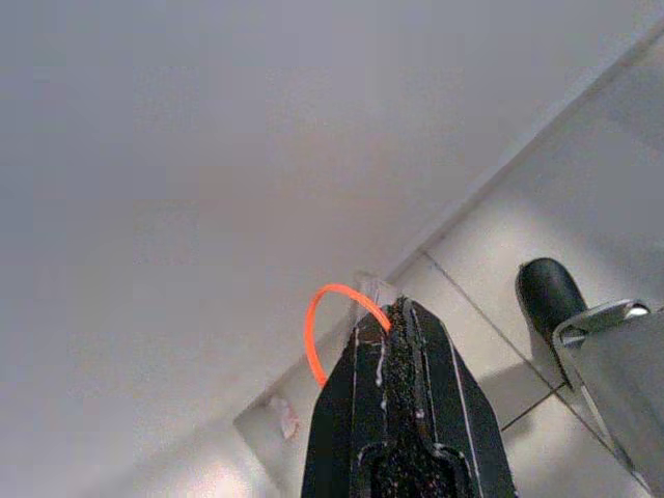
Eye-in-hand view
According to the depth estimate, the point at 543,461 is 22.7in from the camera.
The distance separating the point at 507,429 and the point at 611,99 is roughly 18.6in.
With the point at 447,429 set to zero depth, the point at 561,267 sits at 19.7in.
